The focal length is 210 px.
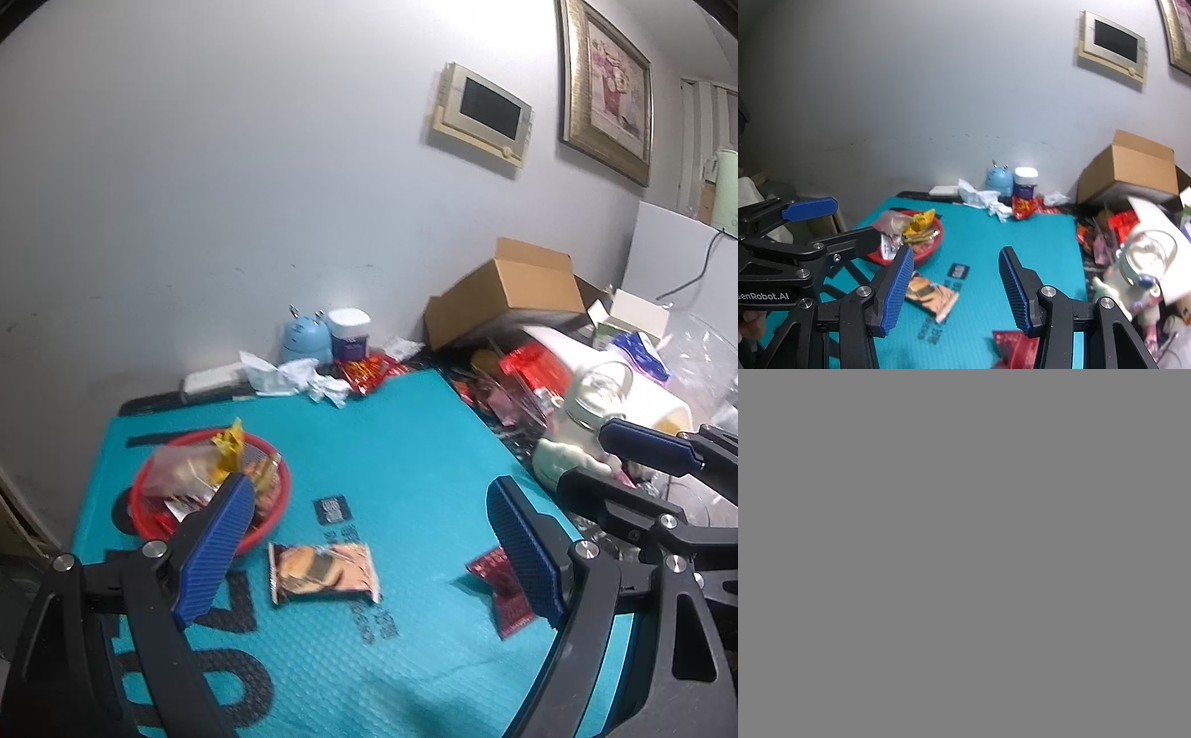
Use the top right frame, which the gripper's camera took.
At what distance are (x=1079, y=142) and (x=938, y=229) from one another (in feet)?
1.543

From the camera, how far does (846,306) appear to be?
59 millimetres

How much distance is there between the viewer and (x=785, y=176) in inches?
38.22

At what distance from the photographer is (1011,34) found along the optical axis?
46.1cm

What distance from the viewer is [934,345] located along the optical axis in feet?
0.818

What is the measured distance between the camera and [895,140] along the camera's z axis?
0.688 metres

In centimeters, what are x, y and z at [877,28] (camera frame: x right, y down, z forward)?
(-28.8, -53.9, 51.4)

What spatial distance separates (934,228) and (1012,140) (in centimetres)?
34.3

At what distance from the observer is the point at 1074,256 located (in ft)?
1.286

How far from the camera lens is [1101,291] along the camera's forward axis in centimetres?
23.6

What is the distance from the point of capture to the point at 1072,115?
0.520m

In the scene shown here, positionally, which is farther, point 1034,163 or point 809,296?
point 1034,163

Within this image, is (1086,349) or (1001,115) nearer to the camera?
(1086,349)

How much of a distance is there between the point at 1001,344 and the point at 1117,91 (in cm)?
67.6

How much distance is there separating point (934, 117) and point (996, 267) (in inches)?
18.41

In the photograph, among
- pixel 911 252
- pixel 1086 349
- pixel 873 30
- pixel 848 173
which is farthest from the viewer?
pixel 848 173

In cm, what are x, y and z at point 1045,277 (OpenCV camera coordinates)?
(16.3, 18.0, 35.6)

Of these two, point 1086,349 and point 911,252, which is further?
point 911,252

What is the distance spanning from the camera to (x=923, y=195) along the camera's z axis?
0.710 metres

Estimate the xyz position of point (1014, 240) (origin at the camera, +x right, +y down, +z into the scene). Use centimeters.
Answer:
(11.9, 13.2, 46.7)

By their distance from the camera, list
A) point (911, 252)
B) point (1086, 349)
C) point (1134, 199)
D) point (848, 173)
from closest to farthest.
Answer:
point (1086, 349)
point (911, 252)
point (1134, 199)
point (848, 173)

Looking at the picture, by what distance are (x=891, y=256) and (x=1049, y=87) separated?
58.2 cm

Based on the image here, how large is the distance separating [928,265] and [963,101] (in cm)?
45.8
